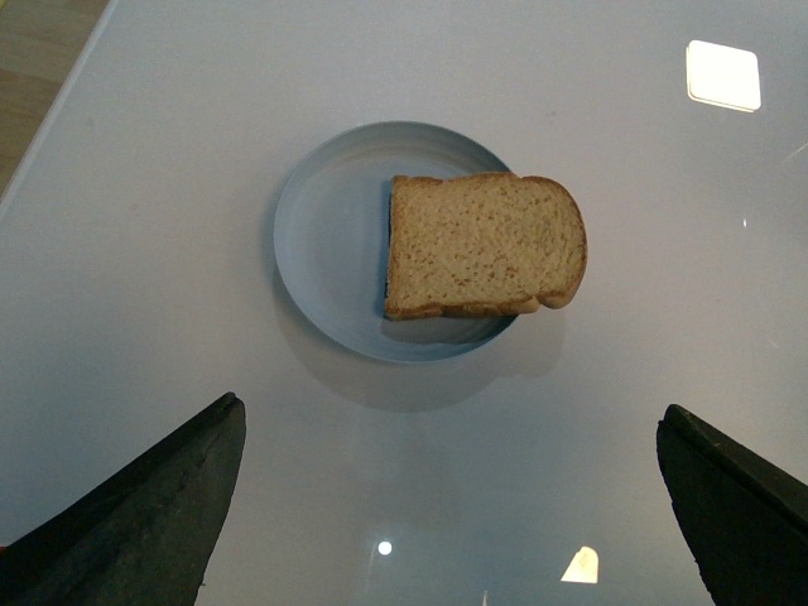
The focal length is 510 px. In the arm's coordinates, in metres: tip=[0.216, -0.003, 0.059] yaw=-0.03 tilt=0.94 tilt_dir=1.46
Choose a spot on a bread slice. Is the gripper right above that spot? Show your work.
Bread slice: pixel (486, 243)
Where the gripper would land: (362, 493)
Gap right in the image ≈ 0.078 m
Gap up in the image ≈ 0.167 m
Image right, in the arm's axes = (cos(yaw), sin(yaw)) = (cos(-0.03), sin(-0.03)) = (1.000, -0.030)
Image up, in the arm's axes = (-sin(yaw), cos(yaw)) = (0.030, 1.000)
Move = gap right × image right + gap up × image up = 0.078 × (1.000, -0.030) + 0.167 × (0.030, 1.000) = (0.083, 0.165) m
Target = tip + move = (0.216, -0.003) + (0.083, 0.165) = (0.299, 0.162) m
Distance to move = √(0.083² + 0.165²) = 0.185 m
Lined up (within 0.02 m)? 0.185 ≥ 0.02, so no
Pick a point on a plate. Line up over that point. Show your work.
Plate: pixel (332, 215)
Where the gripper would land: (362, 493)
Gap right in the image ≈ -0.034 m
Gap up in the image ≈ 0.201 m
Image right, in the arm's axes = (cos(yaw), sin(yaw)) = (cos(-0.03), sin(-0.03)) = (1.000, -0.030)
Image up, in the arm's axes = (-sin(yaw), cos(yaw)) = (0.030, 1.000)
Move = gap right × image right + gap up × image up = -0.034 × (1.000, -0.030) + 0.201 × (0.030, 1.000) = (-0.028, 0.202) m
Target = tip + move = (0.216, -0.003) + (-0.028, 0.202) = (0.188, 0.199) m
Distance to move = √((-0.028)² + 0.202²) = 0.204 m
Lined up before moving (within 0.02 m)? 0.204 ≥ 0.02, so no
